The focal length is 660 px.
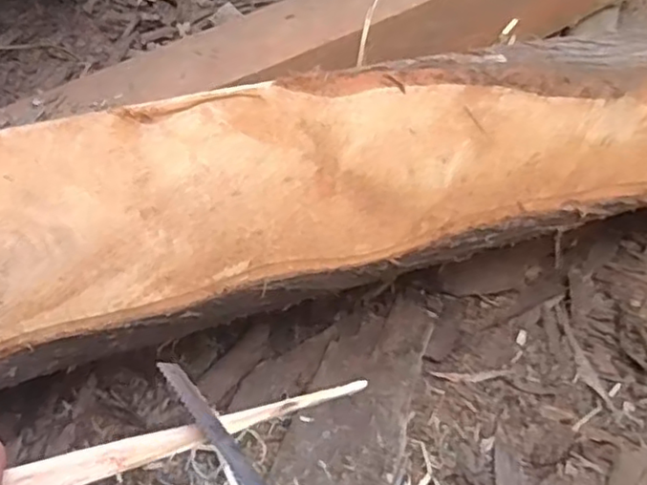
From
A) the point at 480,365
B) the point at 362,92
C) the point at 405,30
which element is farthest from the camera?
the point at 405,30

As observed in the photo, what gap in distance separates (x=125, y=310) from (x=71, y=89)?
53.5cm

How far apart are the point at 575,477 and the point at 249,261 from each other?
1.745ft

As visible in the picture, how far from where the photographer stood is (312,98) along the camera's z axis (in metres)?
0.82

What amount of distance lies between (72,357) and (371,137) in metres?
0.45

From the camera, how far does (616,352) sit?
1.07 metres

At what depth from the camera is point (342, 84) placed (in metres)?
0.83

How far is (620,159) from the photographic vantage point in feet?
3.25

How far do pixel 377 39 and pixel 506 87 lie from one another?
297 millimetres

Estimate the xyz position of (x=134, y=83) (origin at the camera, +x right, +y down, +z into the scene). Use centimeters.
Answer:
(-32.3, -27.0, 107.0)

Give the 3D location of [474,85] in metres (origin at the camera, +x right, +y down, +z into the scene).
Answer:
(0.195, -0.212, 0.906)

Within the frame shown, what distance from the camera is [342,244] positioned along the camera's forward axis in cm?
83.7

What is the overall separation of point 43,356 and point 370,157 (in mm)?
456

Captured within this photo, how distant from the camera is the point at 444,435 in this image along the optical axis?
3.161ft

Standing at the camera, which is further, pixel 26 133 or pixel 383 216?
pixel 383 216

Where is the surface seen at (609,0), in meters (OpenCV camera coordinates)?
(0.598, -0.523, 1.482)

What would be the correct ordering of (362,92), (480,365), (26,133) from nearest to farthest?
1. (26,133)
2. (362,92)
3. (480,365)

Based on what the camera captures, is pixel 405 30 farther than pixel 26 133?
Yes

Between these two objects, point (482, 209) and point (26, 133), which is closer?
point (26, 133)

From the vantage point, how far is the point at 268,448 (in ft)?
3.08

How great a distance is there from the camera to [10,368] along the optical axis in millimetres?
690

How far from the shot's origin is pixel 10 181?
2.231ft

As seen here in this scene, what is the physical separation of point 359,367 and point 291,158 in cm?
36.5
